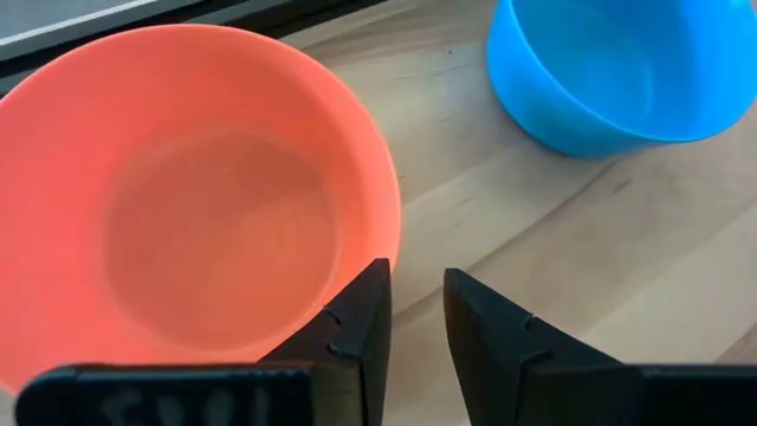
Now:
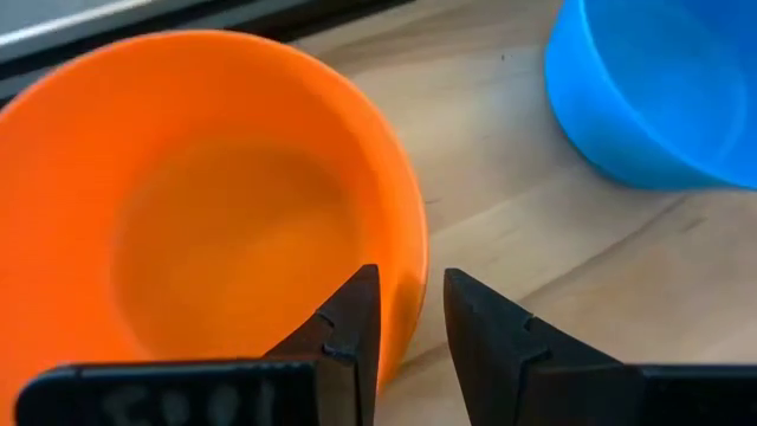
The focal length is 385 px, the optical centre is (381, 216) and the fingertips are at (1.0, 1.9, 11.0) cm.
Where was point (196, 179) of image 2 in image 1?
[185, 167]
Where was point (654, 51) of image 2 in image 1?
[578, 42]
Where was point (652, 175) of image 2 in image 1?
[585, 144]
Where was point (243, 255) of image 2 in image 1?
[230, 236]
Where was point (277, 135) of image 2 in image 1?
[259, 123]
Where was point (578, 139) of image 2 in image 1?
[520, 117]
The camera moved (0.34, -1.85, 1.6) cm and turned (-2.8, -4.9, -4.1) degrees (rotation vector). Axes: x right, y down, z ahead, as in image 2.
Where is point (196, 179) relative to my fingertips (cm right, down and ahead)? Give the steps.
In image 1: (185, 167)
Lens distortion: small
Corrected for the turn = (185, 167) rotated by (2.8, 4.9, 4.1) degrees = (228, 138)
Shift in y = 138 - 179 = -41 px
Pixels from centre = 138 - 216 = -78 px
Depth = (focal length × move down - pixels from centre × move ahead) / shift = (385 × (-1.85) - (-78) × 1.6) / (-41) = (-712.25 - (-124.8)) / (-41) = -587.45 / (-41) = 14.3 cm
Right of the camera = (x - centre x) × depth / focal length = (196 - 381) × 14.3 / 385 = -6.9 cm
Down from the camera = (y - centre y) × depth / focal length = (179 - 216) × 14.3 / 385 = -1.4 cm
Offset = (right, down, depth) - fingertips = (-6.9, -1.4, 14.3) - (1.0, 1.9, 11.0) = (-7.9, -3.3, 3.3) cm
Between the fingers? no
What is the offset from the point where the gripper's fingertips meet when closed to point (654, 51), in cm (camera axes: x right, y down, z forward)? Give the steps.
In image 1: (578, 42)
Lens distortion: small
Corrected for the turn = (578, 42) rotated by (2.8, 4.9, 4.1) degrees = (641, 26)
Shift in y = 26 - 51 = -25 px
Pixels from centre = 26 - 216 = -190 px
Depth = (focal length × move down - pixels from centre × move ahead) / shift = (385 × (-1.85) - (-190) × 1.6) / (-25) = (-712.25 - (-304)) / (-25) = -408.25 / (-25) = 16.3 cm
Right of the camera ≈ 11.8 cm
Down from the camera ≈ -7.1 cm
Offset = (right, down, depth) - fingertips = (11.8, -7.1, 16.3) - (1.0, 1.9, 11.0) = (10.8, -9.0, 5.3) cm
Between the fingers? no
